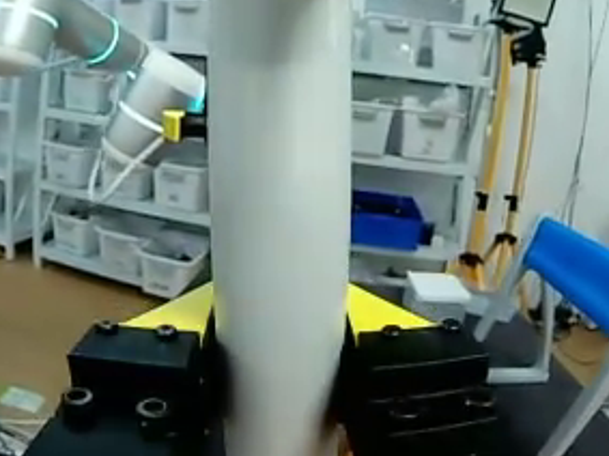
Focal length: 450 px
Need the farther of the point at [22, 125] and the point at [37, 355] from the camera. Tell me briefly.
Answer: the point at [22, 125]
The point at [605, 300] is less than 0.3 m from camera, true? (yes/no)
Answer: no
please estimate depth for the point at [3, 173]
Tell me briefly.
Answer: The point at [3, 173] sits about 2.33 m away.
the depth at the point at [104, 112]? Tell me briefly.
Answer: The point at [104, 112] sits about 2.26 m away.
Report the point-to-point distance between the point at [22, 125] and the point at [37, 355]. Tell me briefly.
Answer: The distance is about 1.72 m.
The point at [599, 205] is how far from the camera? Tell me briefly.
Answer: It's 2.55 m away.
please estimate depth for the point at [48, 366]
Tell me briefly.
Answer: 1.59 m, roughly.
